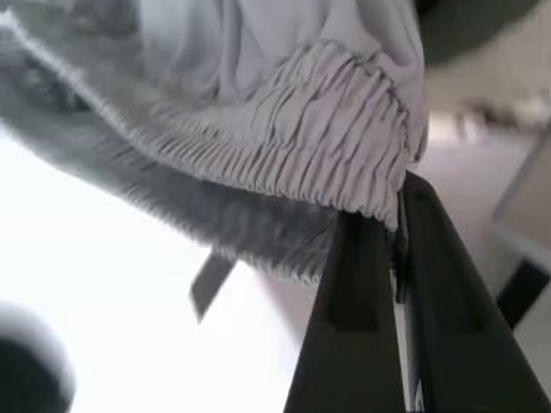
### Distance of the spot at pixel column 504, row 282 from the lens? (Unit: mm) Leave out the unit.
1127

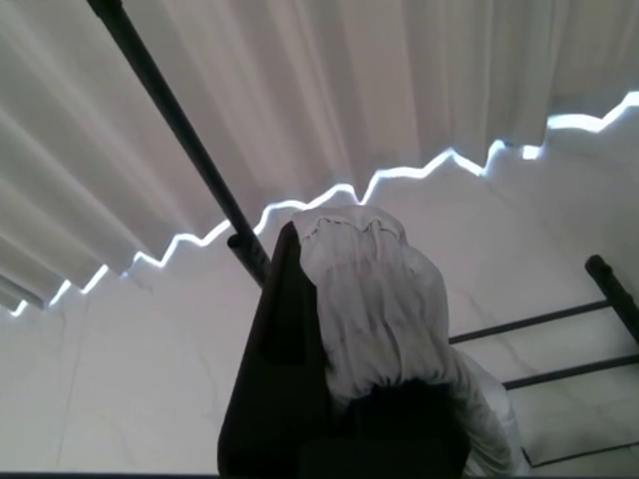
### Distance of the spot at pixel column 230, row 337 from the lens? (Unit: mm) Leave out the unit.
1353

